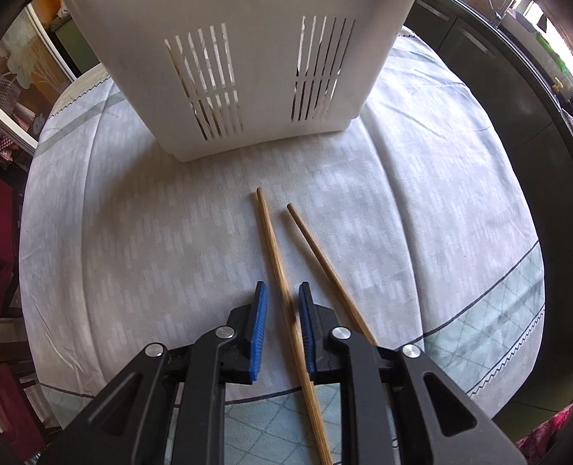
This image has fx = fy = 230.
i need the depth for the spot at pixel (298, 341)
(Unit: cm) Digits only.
12
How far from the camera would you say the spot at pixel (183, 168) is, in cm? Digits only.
14
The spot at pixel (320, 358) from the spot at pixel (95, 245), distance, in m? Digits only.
0.17
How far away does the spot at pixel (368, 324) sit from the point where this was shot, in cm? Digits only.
13
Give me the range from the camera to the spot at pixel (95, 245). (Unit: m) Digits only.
0.13
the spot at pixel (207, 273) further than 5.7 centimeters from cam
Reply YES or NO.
YES
